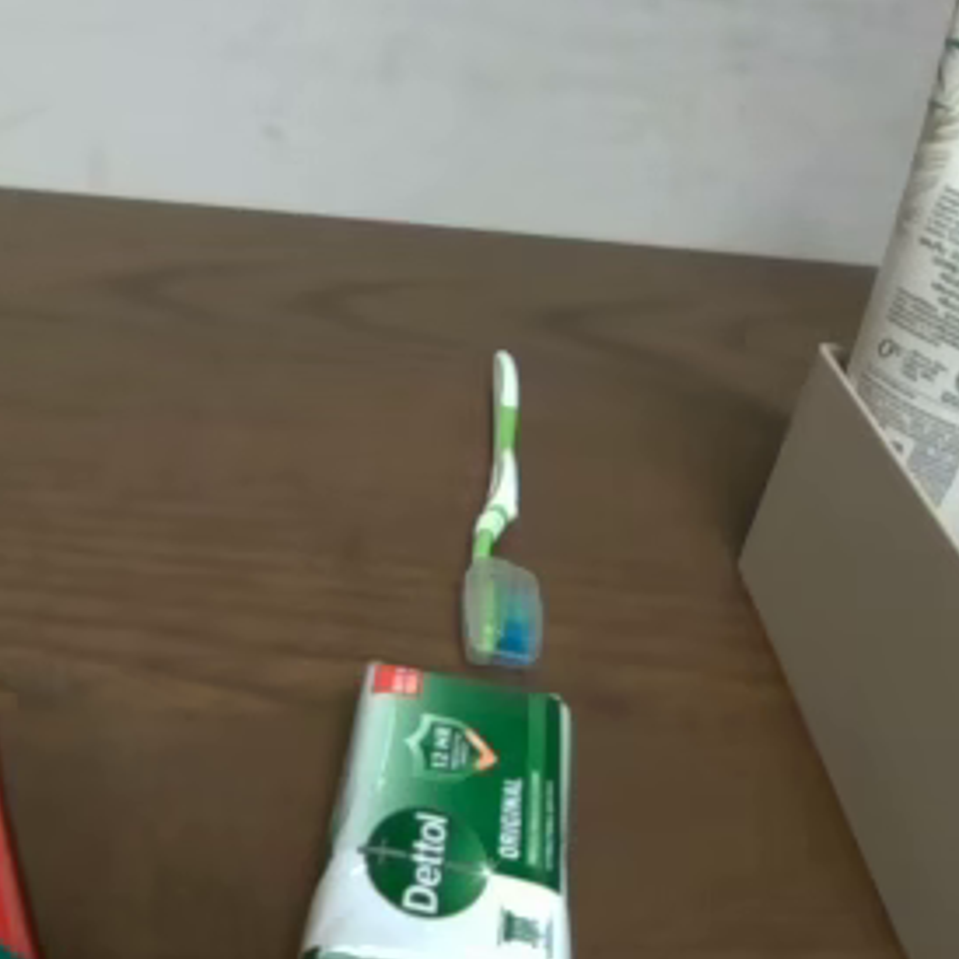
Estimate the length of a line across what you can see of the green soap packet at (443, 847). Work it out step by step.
Physical span ≈ 5.4 cm
Edge pixels: (330, 847), (565, 847)
Span in the image = 565 − 330 = 235 px
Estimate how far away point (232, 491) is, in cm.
40.3
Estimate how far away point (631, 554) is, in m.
0.404
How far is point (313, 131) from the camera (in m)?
0.594
